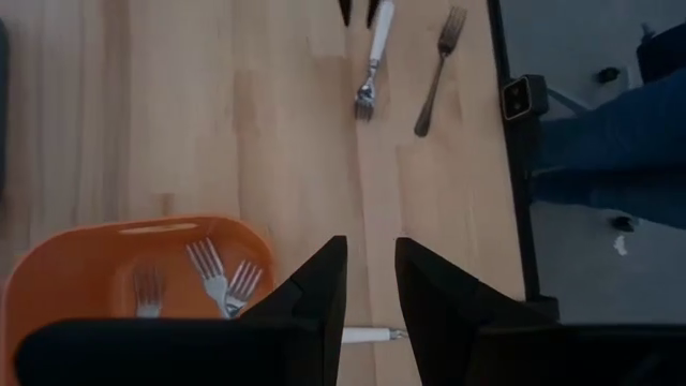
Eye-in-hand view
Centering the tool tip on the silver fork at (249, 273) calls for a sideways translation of 0.114 m to the left.
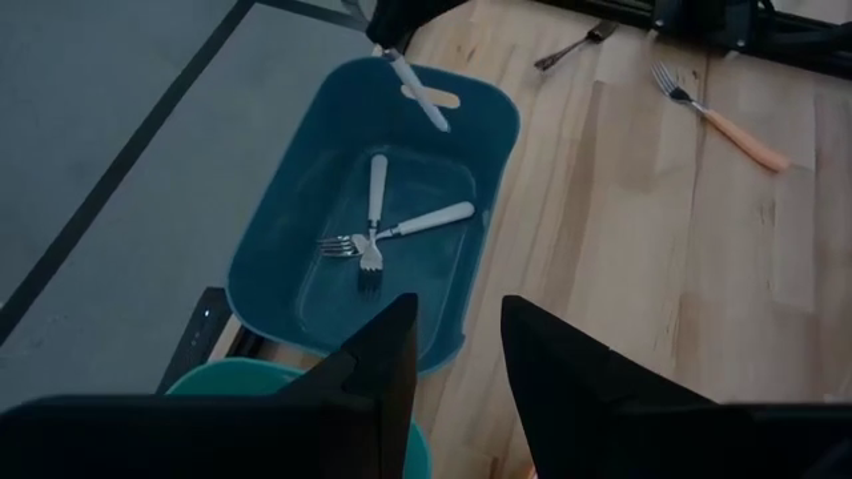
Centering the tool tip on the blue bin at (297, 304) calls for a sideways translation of 0.140 m to the left.
